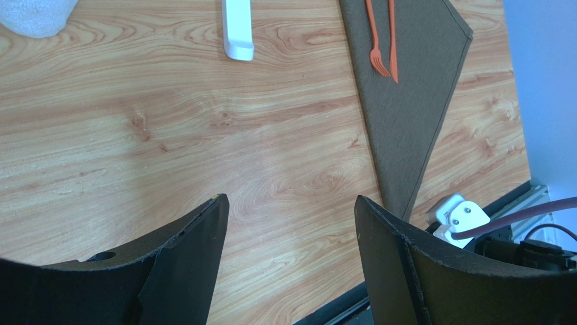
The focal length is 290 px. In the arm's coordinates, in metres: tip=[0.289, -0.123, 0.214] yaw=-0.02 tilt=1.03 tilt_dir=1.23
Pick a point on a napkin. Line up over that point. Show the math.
Napkin: pixel (413, 102)
Spot straight below the gripper: (208, 193)
Error right in the picture ~ 0.340 m
Error up in the picture ~ 0.154 m
Picture right, in the arm's axes = (cos(yaw), sin(yaw)) = (cos(-0.02), sin(-0.02)) = (1.000, -0.020)
Picture up, in the arm's axes = (-sin(yaw), cos(yaw)) = (0.020, 1.000)
Move = error right * picture right + error up * picture up = 0.340 * (1.000, -0.020) + 0.154 * (0.020, 1.000) = (0.343, 0.147) m
Target = tip + move = (0.289, -0.123) + (0.343, 0.147) = (0.632, 0.024) m
Distance to move = sqrt(0.343**2 + 0.147**2) = 0.373 m
Lined up before the move (within 0.02 m)? 0.373 >= 0.02, so no
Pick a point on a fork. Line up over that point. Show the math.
Fork: pixel (374, 41)
Spot straight below the gripper: (208, 193)
Error right in the picture ~ 0.246 m
Error up in the picture ~ 0.236 m
Picture right, in the arm's axes = (cos(yaw), sin(yaw)) = (cos(-0.02), sin(-0.02)) = (1.000, -0.020)
Picture up, in the arm's axes = (-sin(yaw), cos(yaw)) = (0.020, 1.000)
Move = error right * picture right + error up * picture up = 0.246 * (1.000, -0.020) + 0.236 * (0.020, 1.000) = (0.251, 0.231) m
Target = tip + move = (0.289, -0.123) + (0.251, 0.231) = (0.540, 0.108) m
Distance to move = sqrt(0.251**2 + 0.231**2) = 0.341 m
Lined up before the move (within 0.02 m)? 0.341 >= 0.02, so no
